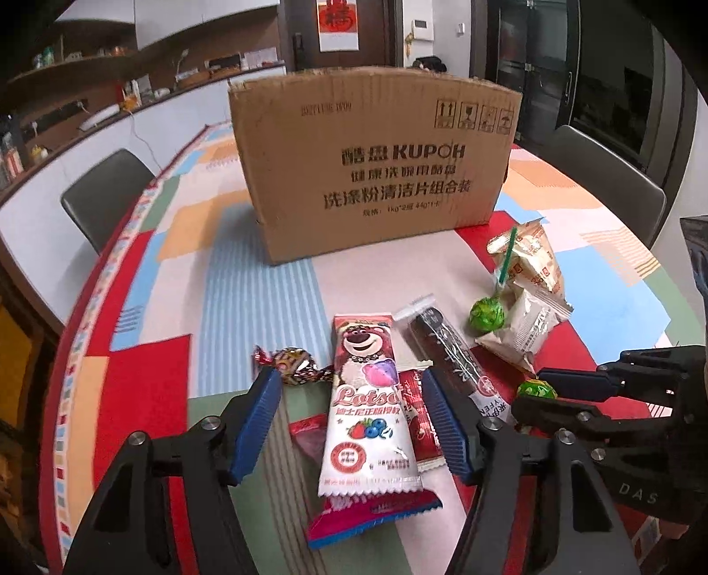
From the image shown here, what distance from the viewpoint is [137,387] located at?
0.154 metres

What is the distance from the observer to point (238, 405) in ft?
0.283

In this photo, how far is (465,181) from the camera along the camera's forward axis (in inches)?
8.27

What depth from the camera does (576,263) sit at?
224mm

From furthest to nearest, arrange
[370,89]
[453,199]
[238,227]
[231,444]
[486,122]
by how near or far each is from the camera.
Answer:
[238,227] > [453,199] > [486,122] > [370,89] > [231,444]

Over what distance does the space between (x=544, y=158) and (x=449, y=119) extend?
60.4 cm

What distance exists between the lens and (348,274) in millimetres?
220

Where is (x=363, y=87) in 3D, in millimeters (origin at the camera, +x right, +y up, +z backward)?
(8, 134, -132)

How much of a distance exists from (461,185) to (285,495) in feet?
0.869

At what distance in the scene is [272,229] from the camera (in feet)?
0.652

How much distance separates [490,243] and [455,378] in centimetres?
10.3

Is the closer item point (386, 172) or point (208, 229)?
point (386, 172)

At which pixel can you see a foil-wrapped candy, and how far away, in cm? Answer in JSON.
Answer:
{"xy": [292, 361], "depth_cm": 15.3}

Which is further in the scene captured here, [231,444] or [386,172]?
[386,172]

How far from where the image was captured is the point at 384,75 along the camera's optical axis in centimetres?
12.8

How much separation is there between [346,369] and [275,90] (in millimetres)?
167

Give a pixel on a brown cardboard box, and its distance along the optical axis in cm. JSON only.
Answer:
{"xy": [376, 168], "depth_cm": 18.3}

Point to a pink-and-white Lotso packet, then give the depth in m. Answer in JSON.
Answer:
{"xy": [367, 407], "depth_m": 0.118}

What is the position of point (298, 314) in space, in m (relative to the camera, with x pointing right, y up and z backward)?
(-0.038, -0.010, -0.196)

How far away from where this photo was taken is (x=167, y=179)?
0.412 m
